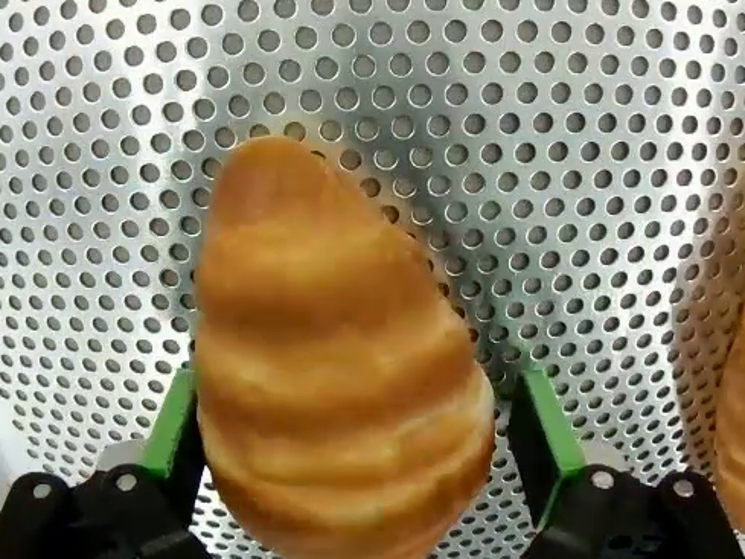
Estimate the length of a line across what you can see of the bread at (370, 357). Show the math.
Physical size ≈ 5.8 cm
Edges: (195, 357), (473, 357)
Size in pixels = 473 − 195 = 278 px
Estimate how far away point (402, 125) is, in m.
0.122
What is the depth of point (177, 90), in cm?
11.7
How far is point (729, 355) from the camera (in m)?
0.142
